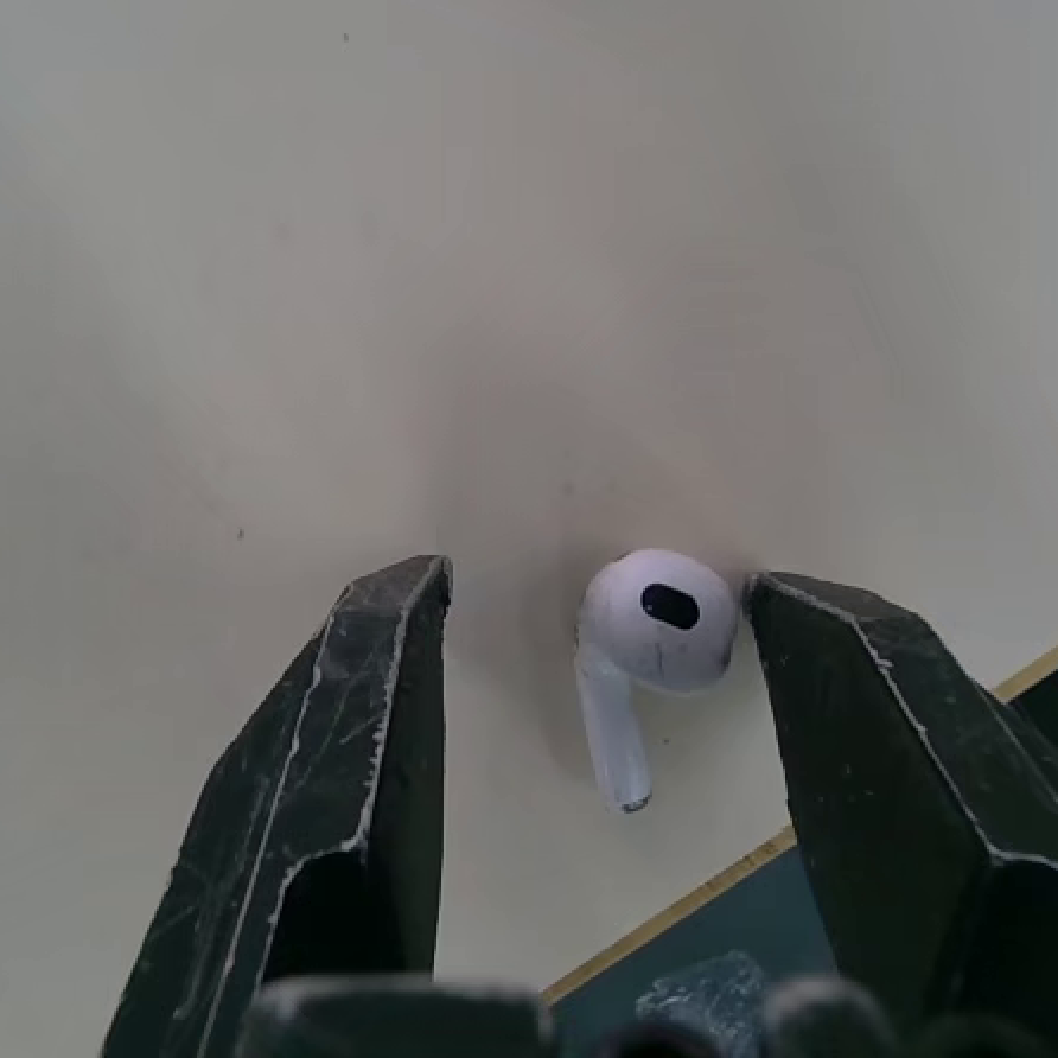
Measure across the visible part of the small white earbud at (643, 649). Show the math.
Real span ≈ 2.3 cm
Edge pixels: (588, 741), (697, 561)
Apparent span = √((697 − 588)² + (741 − 561)²) = 210 px
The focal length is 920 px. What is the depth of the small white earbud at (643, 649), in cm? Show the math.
Distance from the camera = focal length × real span ÷ apparent span = 920 × 2.3 ÷ 210 = 10.1 cm
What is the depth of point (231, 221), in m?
0.102
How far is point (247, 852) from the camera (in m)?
0.061
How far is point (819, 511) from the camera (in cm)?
10.7
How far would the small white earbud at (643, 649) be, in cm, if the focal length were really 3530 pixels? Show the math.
Distance from the camera = focal length × real span ÷ apparent span = 3530 × 2.3 ÷ 210 = 38.7 cm
